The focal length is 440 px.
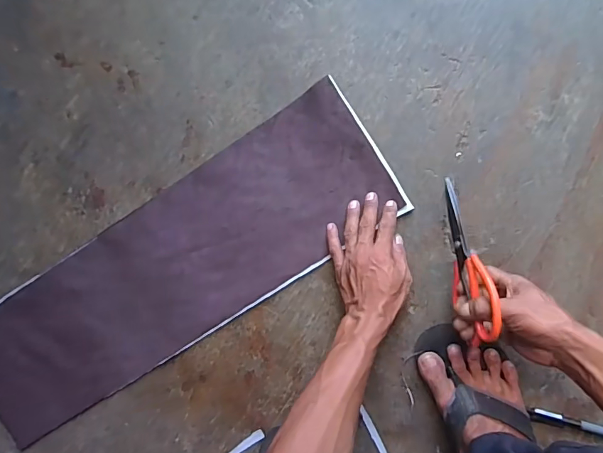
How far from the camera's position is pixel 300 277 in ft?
2.004

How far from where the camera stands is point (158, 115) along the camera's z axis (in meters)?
0.653

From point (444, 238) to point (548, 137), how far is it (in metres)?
0.186

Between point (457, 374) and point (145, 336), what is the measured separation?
43.4 cm

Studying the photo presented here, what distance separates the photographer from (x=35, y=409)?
0.670m

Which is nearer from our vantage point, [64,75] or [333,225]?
[333,225]

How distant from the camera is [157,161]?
2.127 ft

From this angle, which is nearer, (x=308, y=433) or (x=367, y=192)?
(x=308, y=433)

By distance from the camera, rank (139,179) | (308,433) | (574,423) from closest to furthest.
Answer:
(308,433), (574,423), (139,179)

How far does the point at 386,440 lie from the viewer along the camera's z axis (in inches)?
23.26

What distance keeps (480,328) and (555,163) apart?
24.6cm

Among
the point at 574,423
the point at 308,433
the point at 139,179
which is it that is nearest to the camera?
the point at 308,433

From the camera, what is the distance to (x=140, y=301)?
62.5cm

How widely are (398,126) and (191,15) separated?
327 millimetres

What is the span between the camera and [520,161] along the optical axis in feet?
1.850

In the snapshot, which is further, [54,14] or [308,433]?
[54,14]

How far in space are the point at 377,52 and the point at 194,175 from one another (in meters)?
0.301

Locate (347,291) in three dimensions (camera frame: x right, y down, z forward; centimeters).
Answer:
(5.9, 8.3, 54.4)

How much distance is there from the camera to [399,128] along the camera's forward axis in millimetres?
592

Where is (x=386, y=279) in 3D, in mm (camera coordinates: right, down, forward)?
(104, 64, 521)

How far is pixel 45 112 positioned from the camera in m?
0.675

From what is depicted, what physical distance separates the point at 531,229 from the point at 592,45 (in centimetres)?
24.4

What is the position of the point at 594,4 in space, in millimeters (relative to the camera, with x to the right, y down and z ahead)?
(372, -280, 550)
